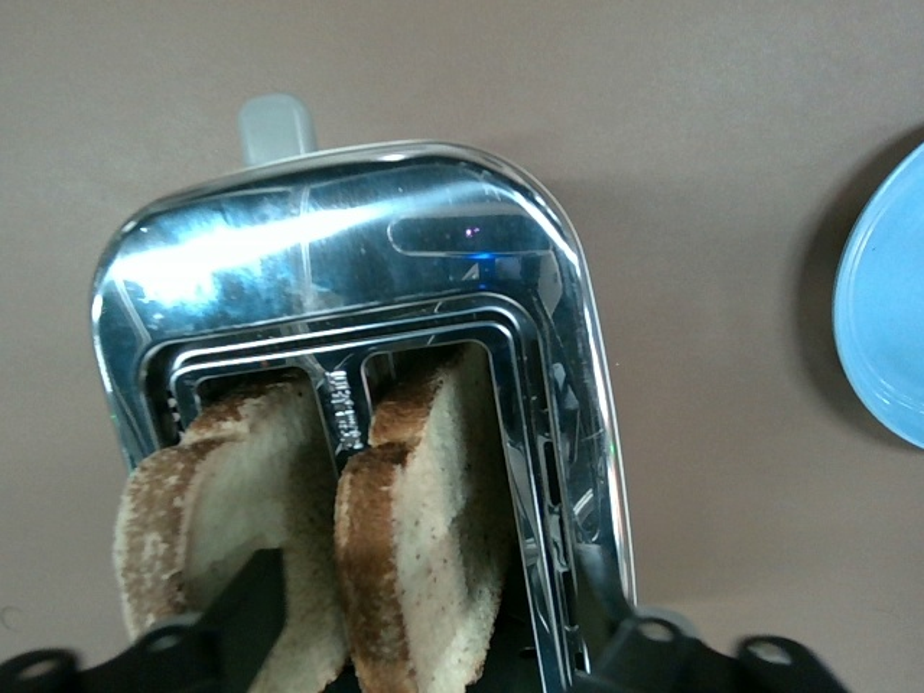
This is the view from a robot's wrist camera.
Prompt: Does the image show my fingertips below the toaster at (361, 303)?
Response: yes

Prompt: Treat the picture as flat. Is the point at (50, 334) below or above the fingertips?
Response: above

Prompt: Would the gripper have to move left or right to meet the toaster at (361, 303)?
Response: left

